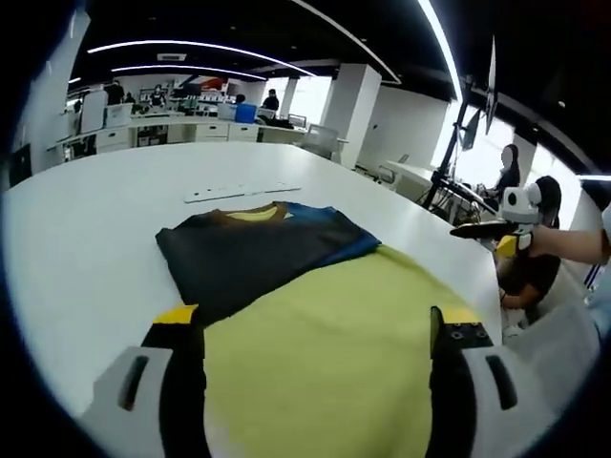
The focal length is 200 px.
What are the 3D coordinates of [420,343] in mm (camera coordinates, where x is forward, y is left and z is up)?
(183, -124, -139)

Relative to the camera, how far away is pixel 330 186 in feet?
1.972

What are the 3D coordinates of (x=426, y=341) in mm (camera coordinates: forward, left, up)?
(186, -134, -140)

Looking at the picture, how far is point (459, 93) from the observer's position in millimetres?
2500

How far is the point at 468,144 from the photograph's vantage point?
3.812 ft

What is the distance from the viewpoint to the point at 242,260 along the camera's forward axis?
0.231 m

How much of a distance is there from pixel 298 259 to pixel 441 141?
4.935 m

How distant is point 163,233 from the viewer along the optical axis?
212 mm

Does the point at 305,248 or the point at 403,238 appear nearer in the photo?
the point at 305,248

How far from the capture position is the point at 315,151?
279.0cm

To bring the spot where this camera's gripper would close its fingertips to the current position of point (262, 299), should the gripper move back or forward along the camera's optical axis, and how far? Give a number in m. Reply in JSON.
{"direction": "forward", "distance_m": 0.071}

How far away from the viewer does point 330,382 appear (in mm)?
133

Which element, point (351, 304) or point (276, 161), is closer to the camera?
point (351, 304)

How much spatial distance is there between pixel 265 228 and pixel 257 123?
2.469 meters

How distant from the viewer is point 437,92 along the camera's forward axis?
3324 millimetres

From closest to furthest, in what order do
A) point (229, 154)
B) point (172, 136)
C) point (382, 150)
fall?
point (229, 154) → point (172, 136) → point (382, 150)

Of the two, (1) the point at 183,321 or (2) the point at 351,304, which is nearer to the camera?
(1) the point at 183,321

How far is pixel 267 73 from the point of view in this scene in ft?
18.123

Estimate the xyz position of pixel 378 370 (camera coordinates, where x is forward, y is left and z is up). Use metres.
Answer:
(0.148, -0.061, -0.139)

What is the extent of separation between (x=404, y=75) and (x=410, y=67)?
1.905 ft

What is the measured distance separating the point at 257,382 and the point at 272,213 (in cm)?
28.4

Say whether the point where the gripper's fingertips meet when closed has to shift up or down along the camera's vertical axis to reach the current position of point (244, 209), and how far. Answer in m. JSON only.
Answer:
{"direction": "up", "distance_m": 0.079}

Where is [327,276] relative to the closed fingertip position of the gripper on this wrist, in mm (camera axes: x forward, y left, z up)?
(130, -19, -16)

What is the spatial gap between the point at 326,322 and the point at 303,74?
690.3cm

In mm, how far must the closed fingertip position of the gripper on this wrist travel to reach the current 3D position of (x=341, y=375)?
87

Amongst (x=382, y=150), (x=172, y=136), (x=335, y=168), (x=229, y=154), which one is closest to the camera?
(x=229, y=154)

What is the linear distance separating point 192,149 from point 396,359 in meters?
0.862
